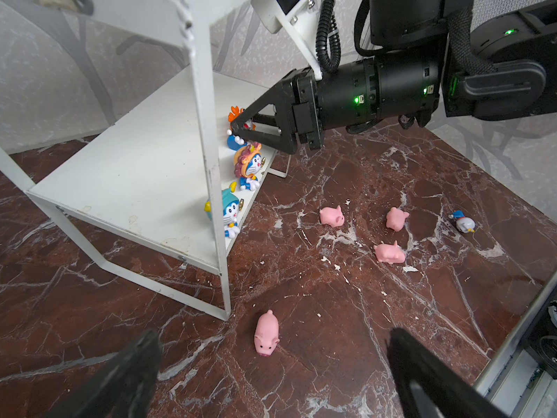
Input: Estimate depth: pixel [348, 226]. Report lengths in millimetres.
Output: ~452 mm.
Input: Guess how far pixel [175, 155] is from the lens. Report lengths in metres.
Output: ~0.271 m.
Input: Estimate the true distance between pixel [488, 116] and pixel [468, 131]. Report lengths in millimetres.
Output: ~622 mm.
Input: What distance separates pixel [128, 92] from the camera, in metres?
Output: ~0.519 m.
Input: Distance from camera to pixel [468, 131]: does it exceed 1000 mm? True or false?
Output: False.
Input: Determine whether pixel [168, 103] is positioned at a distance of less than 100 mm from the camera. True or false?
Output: False.
